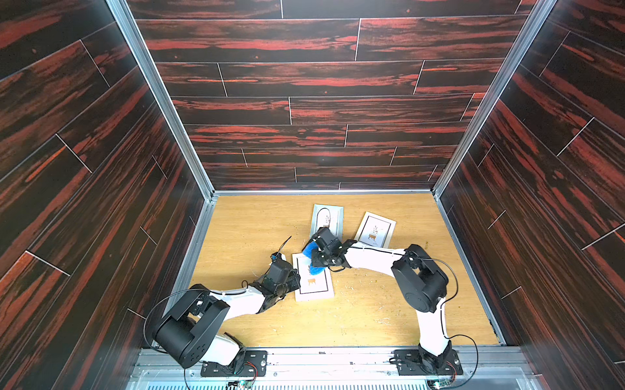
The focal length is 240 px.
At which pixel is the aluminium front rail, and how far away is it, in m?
(301, 368), 0.751 m
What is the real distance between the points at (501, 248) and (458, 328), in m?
0.32
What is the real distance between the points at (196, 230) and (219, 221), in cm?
12.6
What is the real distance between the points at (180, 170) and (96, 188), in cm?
41.1
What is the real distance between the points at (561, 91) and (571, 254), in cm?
43.1
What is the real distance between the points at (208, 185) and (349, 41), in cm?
89.1
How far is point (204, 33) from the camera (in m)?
0.73
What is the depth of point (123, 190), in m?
0.70
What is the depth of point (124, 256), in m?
0.71
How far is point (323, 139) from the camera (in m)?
1.01
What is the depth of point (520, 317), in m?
0.77
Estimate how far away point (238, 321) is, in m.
0.83
